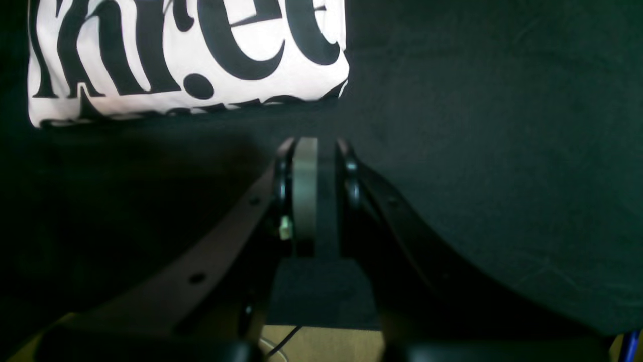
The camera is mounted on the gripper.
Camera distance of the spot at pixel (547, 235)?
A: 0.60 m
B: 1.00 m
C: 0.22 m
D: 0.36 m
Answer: C: 0.22 m
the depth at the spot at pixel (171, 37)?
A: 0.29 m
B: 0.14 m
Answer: B: 0.14 m
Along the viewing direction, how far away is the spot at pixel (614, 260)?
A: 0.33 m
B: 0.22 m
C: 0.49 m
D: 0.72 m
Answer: B: 0.22 m
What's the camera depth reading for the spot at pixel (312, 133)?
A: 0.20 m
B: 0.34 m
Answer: A: 0.20 m
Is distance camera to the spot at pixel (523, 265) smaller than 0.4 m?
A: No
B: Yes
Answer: B: Yes
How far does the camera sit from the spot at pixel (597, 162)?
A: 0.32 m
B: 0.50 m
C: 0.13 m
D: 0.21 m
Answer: D: 0.21 m
